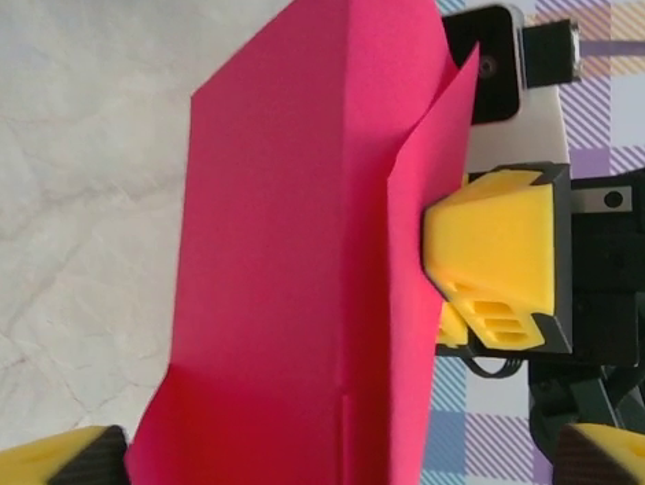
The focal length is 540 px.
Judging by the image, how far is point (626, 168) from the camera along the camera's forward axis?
632 millimetres

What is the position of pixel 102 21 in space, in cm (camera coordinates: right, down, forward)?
(-12.9, -13.0, 31.9)

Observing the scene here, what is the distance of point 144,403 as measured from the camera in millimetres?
354

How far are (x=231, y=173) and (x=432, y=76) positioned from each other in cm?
5.8

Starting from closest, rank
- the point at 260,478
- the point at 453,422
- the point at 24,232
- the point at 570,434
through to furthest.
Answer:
the point at 570,434
the point at 260,478
the point at 24,232
the point at 453,422

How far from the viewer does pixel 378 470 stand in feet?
0.328

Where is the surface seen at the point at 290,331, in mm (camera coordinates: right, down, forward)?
(-7, 19, 114)

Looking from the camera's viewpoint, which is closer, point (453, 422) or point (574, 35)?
point (574, 35)

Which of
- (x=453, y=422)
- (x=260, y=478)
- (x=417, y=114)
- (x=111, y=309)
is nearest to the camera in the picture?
(x=260, y=478)

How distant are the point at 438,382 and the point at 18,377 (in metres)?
0.561

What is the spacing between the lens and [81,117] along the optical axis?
11.95 inches

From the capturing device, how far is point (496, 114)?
20.0 centimetres

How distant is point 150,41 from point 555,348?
1.046 feet

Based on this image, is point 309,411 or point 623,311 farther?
point 623,311

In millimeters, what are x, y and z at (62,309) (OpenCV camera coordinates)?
(-139, 36, 291)

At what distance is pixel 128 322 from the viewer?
34.0 centimetres

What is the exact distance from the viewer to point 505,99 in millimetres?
197

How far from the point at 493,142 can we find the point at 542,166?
0.128 ft

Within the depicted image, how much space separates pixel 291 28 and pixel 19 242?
201 millimetres

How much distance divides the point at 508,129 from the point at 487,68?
0.078 feet

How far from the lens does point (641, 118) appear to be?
2.054ft

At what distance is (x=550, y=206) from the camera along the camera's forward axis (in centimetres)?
13.7

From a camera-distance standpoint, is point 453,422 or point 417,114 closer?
point 417,114
